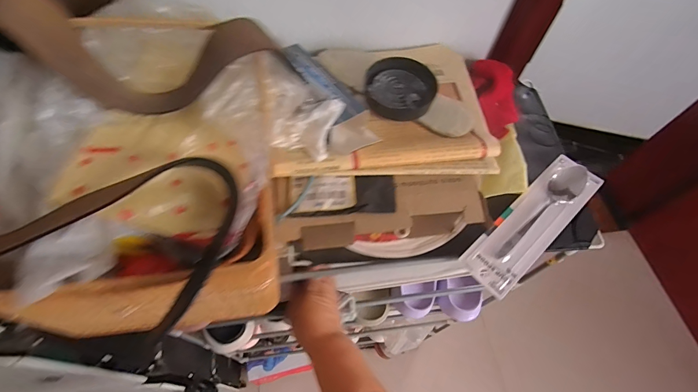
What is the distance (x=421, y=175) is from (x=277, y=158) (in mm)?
171

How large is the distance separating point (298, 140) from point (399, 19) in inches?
12.20

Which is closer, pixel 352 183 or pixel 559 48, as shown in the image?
pixel 352 183

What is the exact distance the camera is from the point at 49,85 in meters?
0.24

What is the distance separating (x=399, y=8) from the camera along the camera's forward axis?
556mm

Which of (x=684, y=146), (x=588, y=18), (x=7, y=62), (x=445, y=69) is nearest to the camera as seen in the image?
(x=7, y=62)

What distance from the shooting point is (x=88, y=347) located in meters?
0.50

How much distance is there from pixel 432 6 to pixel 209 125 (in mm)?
434

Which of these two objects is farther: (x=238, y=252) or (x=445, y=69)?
(x=445, y=69)

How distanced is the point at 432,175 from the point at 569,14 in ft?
6.43

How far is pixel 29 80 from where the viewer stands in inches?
9.72

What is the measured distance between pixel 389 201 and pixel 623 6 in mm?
1863

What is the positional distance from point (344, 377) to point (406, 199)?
8.12 inches

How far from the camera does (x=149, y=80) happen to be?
0.973 ft

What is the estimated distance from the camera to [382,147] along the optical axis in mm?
408

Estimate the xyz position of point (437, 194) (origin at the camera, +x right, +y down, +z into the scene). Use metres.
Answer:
(0.105, -0.002, 0.405)

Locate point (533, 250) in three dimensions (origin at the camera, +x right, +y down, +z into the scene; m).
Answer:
(0.227, 0.067, 0.422)

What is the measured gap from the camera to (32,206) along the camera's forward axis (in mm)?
252

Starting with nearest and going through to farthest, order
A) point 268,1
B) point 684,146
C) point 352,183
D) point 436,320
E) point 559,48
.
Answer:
point 352,183 < point 268,1 < point 436,320 < point 684,146 < point 559,48

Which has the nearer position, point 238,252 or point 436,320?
point 238,252

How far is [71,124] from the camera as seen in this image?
10.05 inches

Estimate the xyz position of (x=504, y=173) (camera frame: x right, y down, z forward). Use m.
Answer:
(0.211, -0.030, 0.464)

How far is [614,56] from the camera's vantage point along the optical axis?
5.299 ft
